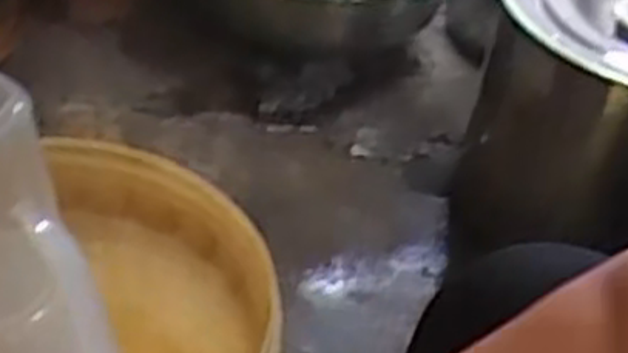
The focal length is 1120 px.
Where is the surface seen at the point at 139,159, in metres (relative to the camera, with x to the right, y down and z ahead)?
(-0.123, -0.012, 0.790)

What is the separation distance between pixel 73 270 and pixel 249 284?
18.0 cm

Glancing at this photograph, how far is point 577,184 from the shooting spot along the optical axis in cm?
113.3

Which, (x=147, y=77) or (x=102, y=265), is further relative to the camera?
(x=147, y=77)

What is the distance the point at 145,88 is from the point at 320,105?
0.766ft

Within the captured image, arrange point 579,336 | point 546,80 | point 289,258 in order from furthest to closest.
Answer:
point 289,258
point 546,80
point 579,336

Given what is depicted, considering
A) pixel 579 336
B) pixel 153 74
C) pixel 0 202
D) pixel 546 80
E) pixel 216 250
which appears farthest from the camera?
pixel 153 74

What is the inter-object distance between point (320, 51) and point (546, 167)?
1.125 feet

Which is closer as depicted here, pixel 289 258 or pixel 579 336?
pixel 579 336

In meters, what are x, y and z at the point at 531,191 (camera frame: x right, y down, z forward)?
(0.221, 0.016, 1.165)

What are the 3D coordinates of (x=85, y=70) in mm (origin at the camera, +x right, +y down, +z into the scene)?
(-289, -135, 1408)

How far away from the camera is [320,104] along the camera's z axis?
135.2 centimetres

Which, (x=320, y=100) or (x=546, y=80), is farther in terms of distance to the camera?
(x=320, y=100)

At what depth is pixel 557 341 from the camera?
16.26 inches

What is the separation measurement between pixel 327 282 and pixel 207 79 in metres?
0.345

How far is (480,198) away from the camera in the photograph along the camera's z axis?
1.186m

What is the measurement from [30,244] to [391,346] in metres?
0.610

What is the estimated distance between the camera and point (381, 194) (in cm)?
133.7

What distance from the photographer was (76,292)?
2.088 feet

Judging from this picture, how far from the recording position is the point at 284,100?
1.364m

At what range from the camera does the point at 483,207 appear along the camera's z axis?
1186 mm

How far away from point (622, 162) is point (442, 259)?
23.5 cm

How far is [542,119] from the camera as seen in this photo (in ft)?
3.705
